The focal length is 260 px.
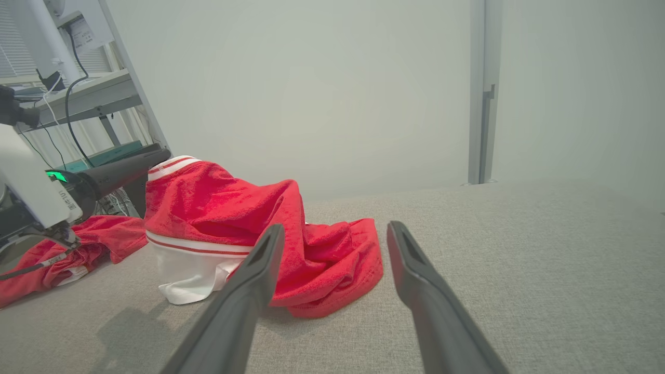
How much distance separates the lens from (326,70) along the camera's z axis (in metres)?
0.669

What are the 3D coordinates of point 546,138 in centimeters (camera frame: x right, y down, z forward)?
(55.5, -17.9, 64.6)

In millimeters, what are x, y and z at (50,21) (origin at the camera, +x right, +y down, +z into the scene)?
(-978, -648, 821)

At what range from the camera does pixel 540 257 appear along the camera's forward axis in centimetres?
26.7

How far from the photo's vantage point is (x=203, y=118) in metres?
0.788

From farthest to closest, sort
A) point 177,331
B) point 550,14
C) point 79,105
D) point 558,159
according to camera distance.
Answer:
point 79,105 > point 558,159 > point 550,14 > point 177,331

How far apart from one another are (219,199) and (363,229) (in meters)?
0.183

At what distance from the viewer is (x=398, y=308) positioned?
24.3cm

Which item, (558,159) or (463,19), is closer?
(463,19)

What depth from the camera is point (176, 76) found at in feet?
2.435

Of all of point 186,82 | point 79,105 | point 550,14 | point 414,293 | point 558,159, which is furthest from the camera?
point 79,105

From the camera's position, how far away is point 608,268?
0.237 metres

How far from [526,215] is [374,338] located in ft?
0.894

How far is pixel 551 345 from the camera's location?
0.616 ft

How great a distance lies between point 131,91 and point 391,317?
1.101m

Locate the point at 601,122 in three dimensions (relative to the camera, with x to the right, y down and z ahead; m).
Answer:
(0.665, -0.208, 0.600)

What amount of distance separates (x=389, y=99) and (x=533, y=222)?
478 mm

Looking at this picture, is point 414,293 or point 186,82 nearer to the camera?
point 414,293

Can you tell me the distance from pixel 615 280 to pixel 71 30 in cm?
155.0

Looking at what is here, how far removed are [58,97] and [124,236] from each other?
859mm

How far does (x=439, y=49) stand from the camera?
0.603 meters

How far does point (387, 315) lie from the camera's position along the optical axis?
9.33 inches

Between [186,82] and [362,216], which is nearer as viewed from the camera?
[362,216]
